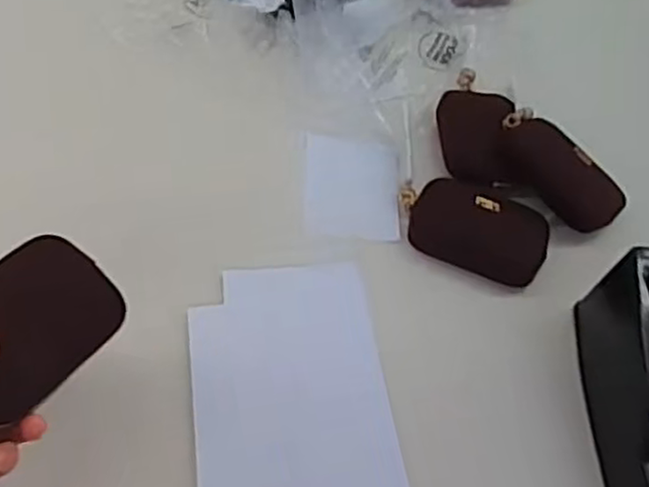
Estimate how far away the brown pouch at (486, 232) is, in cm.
60.8
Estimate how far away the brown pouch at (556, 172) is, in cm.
64.0
